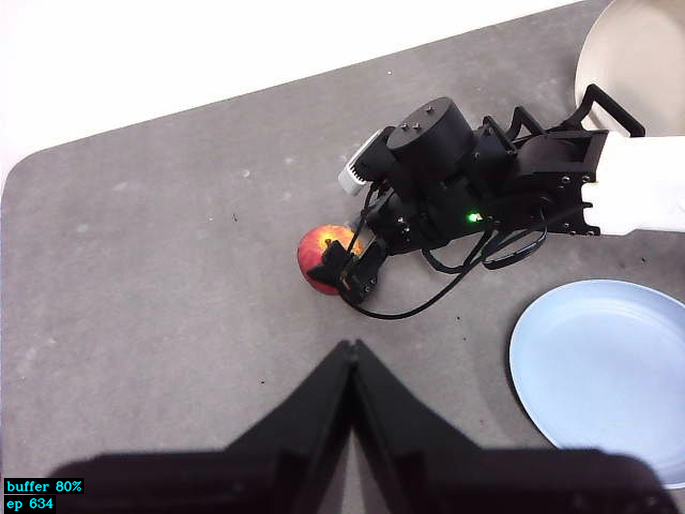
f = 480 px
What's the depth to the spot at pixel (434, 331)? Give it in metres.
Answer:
It's about 0.518m away.
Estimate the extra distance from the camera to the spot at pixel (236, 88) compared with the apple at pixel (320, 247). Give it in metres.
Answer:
That's about 0.307m.
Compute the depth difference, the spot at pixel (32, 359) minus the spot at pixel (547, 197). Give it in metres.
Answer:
Estimated 0.221m.
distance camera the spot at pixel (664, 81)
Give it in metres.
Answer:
Maybe 0.554m.
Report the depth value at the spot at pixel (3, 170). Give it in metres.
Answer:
Looks like 0.786m.
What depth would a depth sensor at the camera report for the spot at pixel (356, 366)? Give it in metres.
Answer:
About 0.110m.
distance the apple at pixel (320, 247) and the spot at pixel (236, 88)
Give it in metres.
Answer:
Estimated: 0.444m.
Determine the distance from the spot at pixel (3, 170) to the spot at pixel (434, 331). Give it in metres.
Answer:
That's roughly 0.735m.
